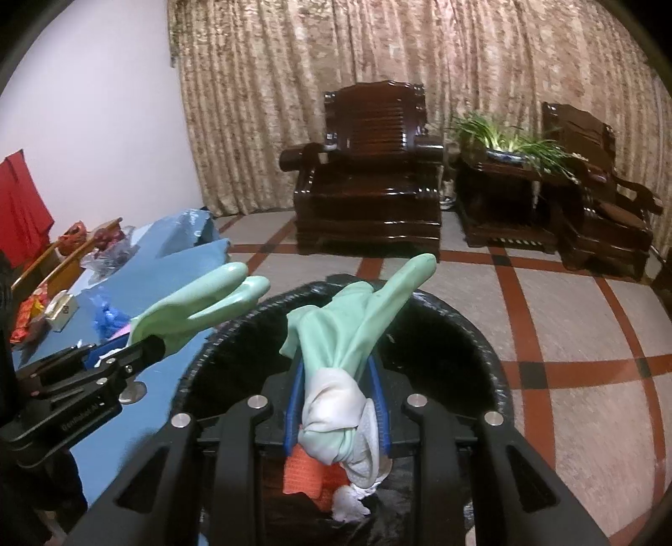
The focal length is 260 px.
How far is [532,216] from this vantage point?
132.9 cm

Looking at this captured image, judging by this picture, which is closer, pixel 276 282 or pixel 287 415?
pixel 287 415

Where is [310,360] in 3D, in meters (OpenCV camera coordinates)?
(-0.010, 0.029, 0.100)

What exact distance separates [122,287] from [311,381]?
0.705 metres

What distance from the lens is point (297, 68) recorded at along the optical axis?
1469 millimetres

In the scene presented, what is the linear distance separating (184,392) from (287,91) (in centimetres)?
222.4

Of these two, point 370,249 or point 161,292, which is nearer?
point 161,292

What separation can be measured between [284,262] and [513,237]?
4.492 ft

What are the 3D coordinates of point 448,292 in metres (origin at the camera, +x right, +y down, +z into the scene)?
(0.495, 0.023, 1.066)

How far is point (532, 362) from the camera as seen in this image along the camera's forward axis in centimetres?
69.4

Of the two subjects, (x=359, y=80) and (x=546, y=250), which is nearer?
(x=546, y=250)

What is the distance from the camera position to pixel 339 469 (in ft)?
1.101

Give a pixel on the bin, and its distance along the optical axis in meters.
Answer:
(479, 339), 0.231 meters

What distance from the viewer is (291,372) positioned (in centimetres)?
9.5

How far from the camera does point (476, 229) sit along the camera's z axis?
1.287 m

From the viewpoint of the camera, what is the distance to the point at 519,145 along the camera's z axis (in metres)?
0.997

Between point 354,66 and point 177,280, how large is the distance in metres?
1.841

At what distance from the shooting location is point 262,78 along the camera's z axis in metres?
1.583
